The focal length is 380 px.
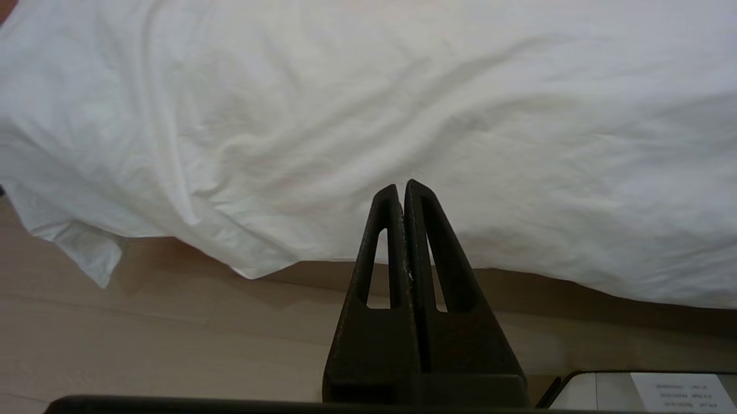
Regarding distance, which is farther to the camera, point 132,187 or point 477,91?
point 132,187

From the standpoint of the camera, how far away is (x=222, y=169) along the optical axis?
45.3 centimetres

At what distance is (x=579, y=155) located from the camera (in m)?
0.360

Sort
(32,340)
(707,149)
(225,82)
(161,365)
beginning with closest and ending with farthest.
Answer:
(707,149) → (225,82) → (161,365) → (32,340)

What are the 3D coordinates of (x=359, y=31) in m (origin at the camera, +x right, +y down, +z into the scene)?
(-0.011, -0.190, 0.397)

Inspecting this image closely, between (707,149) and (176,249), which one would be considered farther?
(176,249)

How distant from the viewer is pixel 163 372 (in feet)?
2.477

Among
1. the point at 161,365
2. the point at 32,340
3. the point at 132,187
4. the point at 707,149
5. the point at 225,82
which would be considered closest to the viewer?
the point at 707,149

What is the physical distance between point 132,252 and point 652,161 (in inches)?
42.51

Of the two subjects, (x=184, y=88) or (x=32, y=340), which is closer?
(x=184, y=88)

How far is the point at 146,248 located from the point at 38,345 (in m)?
0.288

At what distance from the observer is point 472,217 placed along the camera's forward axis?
408mm

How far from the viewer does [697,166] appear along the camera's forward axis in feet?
1.152

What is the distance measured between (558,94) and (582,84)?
22 millimetres

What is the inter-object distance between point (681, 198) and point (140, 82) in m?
0.585

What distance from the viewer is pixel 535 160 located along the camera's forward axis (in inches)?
14.56

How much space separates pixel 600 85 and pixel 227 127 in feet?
1.264

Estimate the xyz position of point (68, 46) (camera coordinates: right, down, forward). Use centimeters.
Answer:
(-36.7, -20.2, 45.8)

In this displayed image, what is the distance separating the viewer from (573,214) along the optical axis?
37.8 centimetres

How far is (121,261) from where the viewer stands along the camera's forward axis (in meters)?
0.950

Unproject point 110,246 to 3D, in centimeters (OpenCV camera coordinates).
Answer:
(-49.6, 6.7, 72.1)

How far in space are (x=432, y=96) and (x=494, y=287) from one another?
578 mm

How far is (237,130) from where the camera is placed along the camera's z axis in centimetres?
43.1
